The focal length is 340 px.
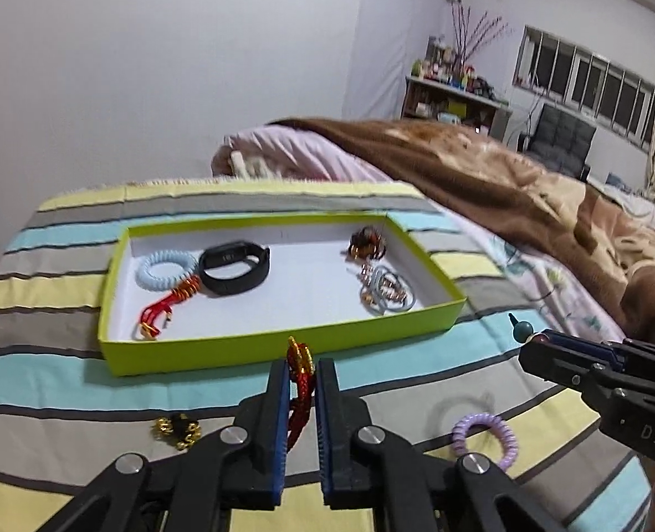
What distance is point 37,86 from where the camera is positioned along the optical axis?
68.9cm

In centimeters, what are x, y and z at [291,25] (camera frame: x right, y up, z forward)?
(-14.5, 113.8, 130.9)

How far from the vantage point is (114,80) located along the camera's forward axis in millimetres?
903

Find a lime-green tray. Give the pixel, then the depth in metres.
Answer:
(250,343), 0.207 metres

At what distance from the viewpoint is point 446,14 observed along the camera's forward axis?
6.852 feet

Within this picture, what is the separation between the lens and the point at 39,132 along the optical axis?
780 mm

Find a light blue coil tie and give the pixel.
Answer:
[164,269]

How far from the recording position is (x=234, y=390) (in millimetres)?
204

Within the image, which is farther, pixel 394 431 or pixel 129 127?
pixel 129 127

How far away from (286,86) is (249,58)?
0.271 meters

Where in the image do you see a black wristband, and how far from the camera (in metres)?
(235, 264), 0.309 metres

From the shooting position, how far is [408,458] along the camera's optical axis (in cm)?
6.4

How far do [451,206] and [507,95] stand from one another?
2.185 metres

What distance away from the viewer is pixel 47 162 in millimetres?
857

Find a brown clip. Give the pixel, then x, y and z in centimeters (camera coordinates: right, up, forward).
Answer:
(367, 243), at (4.0, 2.3, 34.5)

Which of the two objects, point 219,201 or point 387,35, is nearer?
point 219,201

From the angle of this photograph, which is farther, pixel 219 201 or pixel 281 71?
pixel 281 71

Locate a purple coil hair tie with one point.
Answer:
(486,440)

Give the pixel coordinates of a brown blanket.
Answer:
(527,188)

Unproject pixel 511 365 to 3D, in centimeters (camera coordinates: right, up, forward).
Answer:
(16.6, -8.6, 26.3)

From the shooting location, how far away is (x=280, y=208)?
16.48 inches

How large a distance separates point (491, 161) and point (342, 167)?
0.721 m

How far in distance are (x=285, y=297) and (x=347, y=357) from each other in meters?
0.077
